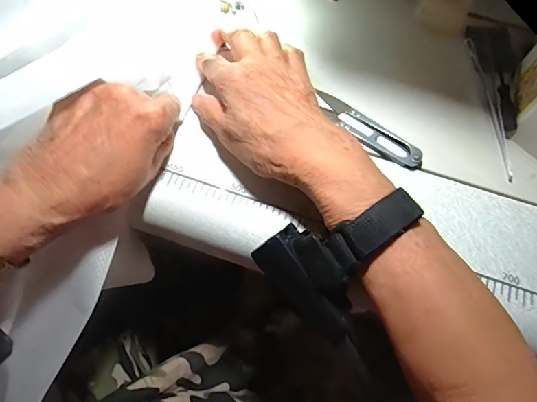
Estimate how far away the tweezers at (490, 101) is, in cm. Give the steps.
Edges: (469, 38), (513, 181)
Real span across the view ≈ 12.3 cm
Span in pixels = sqrt((513 - 469)^2 + (181 - 38)^2) = 150 px
Focal length ≈ 400 px
Depth = focal length * real span / span in pixels = 400 * 12.3 / 150 = 32.8 cm
